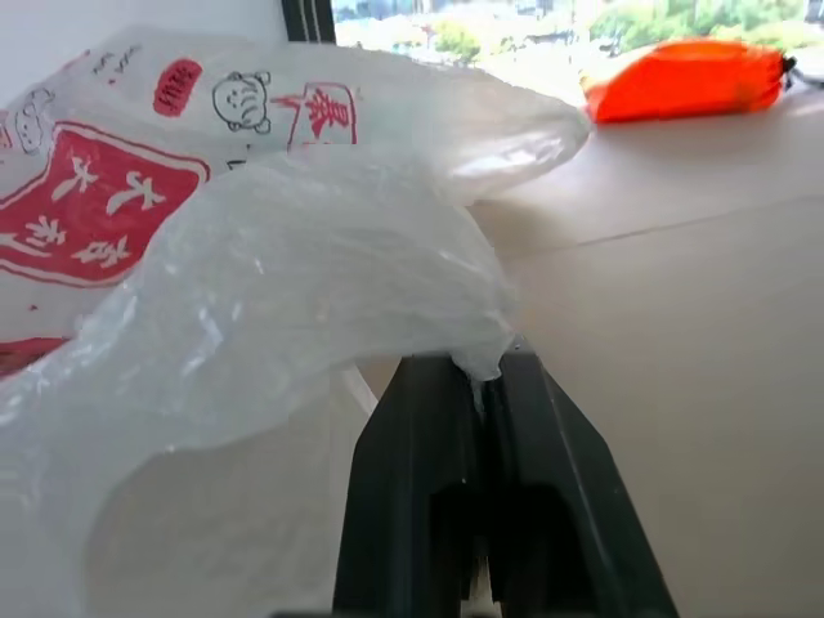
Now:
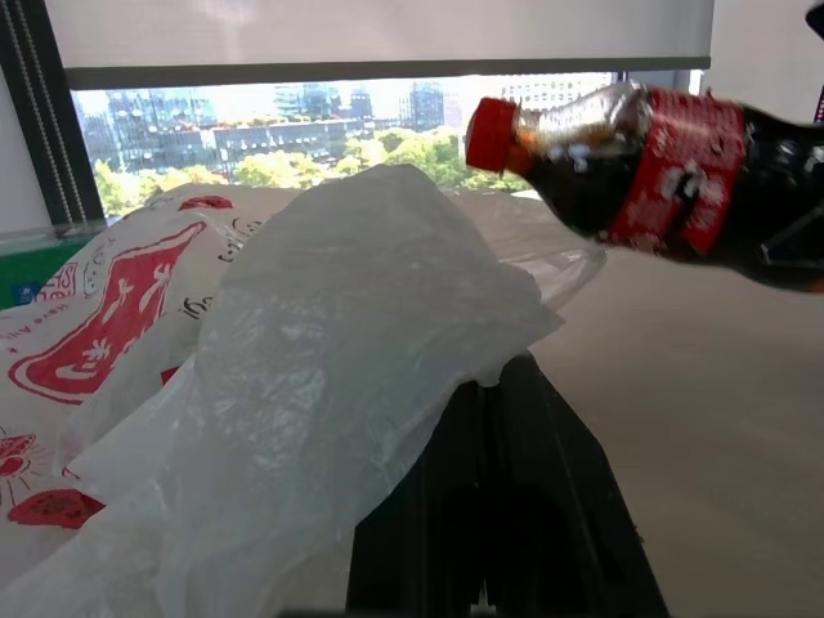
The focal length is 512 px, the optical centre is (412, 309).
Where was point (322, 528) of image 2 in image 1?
moved
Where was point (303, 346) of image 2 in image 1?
moved
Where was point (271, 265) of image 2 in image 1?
moved
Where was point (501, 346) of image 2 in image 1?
moved
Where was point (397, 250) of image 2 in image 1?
moved
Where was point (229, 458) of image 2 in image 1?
moved
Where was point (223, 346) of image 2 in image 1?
moved
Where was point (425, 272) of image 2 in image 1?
moved
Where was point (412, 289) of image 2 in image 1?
moved
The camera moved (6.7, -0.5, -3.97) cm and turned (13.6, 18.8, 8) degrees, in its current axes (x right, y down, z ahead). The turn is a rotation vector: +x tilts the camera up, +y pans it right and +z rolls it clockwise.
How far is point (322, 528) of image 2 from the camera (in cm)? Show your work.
Match in image 1: it moved, so can't triangulate
Estimated depth ≈ 6.4 cm
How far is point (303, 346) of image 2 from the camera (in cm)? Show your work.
Match in image 1: it moved, so can't triangulate
Estimated depth ≈ 7.3 cm
